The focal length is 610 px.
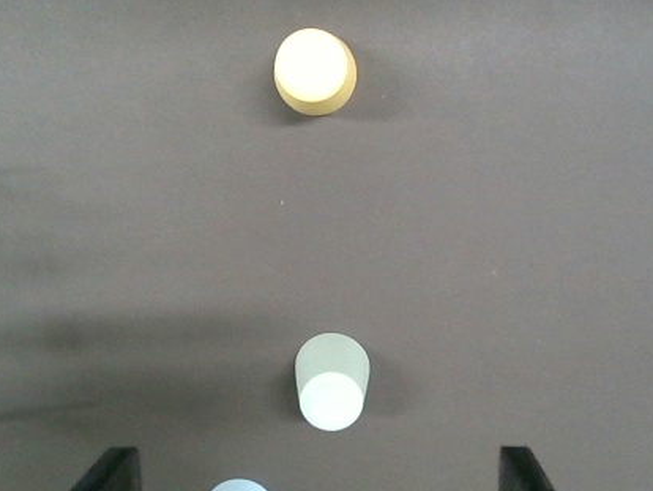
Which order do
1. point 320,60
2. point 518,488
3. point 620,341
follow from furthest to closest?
point 620,341 > point 320,60 > point 518,488

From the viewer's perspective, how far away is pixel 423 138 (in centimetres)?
57.9

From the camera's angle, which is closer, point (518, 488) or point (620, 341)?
point (518, 488)

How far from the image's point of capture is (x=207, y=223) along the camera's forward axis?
59.9 centimetres

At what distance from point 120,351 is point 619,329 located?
1.668ft

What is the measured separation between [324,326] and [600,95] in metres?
0.346

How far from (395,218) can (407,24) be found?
0.180 metres

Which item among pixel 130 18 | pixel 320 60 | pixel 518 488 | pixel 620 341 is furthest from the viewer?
pixel 620 341

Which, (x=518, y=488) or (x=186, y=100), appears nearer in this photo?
(x=518, y=488)

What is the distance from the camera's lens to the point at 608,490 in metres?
0.643

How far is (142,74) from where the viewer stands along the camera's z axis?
1.887 feet

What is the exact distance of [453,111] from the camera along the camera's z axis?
0.574 meters

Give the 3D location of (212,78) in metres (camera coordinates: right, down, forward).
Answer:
(-0.106, -0.156, 0.574)

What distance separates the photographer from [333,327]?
61.6 centimetres

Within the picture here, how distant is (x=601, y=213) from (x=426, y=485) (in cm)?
33.6

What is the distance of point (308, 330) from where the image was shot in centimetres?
61.8

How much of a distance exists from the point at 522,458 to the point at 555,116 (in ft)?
1.627

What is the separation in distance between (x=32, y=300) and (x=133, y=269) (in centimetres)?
10.9

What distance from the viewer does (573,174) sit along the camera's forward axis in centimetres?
58.2

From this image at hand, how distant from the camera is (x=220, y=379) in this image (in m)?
0.629

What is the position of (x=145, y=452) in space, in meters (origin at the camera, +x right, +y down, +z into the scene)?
(-0.190, 0.218, 0.646)

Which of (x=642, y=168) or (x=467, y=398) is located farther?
(x=467, y=398)

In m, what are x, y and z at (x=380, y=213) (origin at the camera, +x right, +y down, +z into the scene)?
(0.053, -0.031, 0.594)
